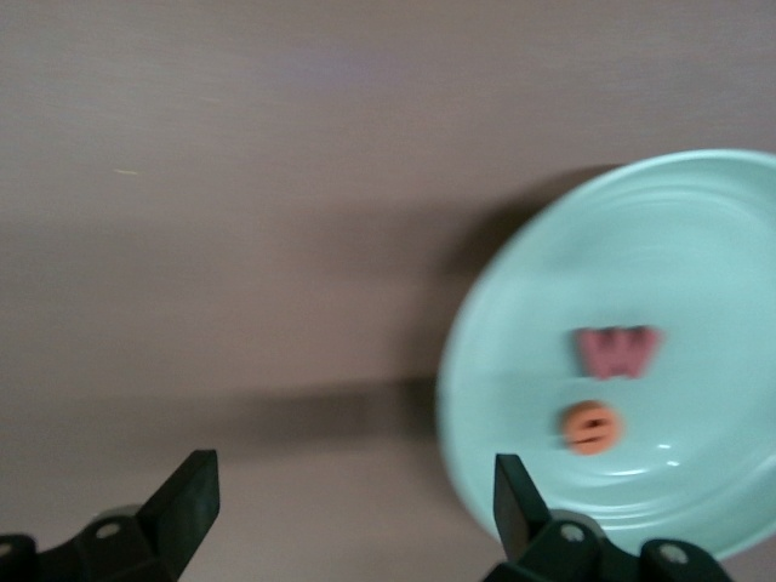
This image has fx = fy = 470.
- If I want the jaws centered on the green plate at (679, 243) vertically in the wrist view, how far up or down do I go (millimeters)?
- Up 76 mm
- How big is the sideways gap from the hand to the green plate at (679, 243), and which way (millimeters)?
- Right 136 mm
- What is the forward (approach-axis) distance from the jaw tips to the green plate at (679, 243) (millimeters)?
- 45 mm
